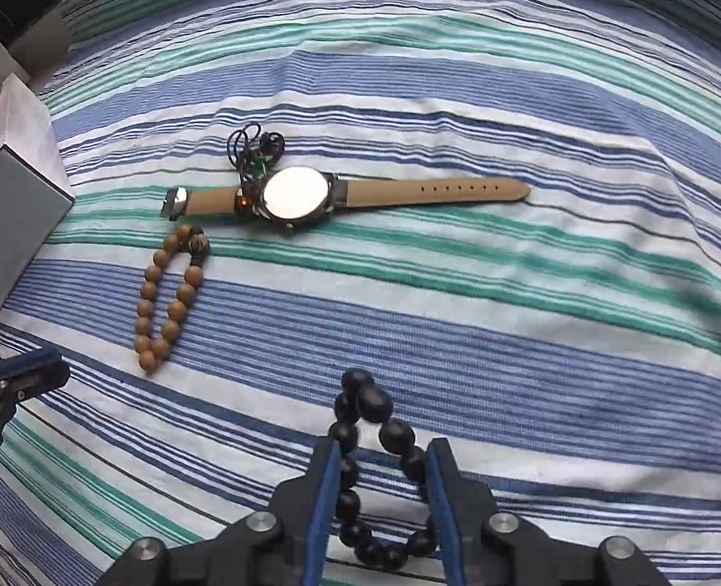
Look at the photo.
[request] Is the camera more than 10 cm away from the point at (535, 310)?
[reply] yes
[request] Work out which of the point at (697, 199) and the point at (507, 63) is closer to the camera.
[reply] point at (697, 199)
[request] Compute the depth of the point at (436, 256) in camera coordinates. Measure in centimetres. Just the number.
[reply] 19.4
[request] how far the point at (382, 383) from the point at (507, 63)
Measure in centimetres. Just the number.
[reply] 24.4
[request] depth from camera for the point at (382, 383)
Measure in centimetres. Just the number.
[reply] 17.5
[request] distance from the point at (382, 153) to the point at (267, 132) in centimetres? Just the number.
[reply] 8.3
